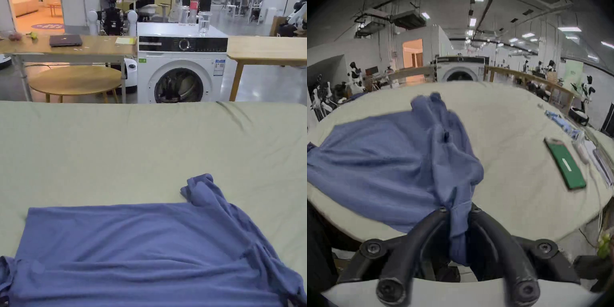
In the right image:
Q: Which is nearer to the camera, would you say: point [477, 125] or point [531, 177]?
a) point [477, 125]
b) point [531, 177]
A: b)
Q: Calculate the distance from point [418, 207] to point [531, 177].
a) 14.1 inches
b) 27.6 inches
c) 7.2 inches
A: c)
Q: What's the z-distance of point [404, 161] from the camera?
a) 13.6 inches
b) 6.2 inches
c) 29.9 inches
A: b)
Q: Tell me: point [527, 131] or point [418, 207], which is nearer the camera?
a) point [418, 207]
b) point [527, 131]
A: a)
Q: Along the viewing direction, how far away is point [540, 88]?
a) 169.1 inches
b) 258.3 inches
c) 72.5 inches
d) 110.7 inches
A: d)
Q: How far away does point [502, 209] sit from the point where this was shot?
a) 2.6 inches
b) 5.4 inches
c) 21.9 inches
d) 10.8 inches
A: b)
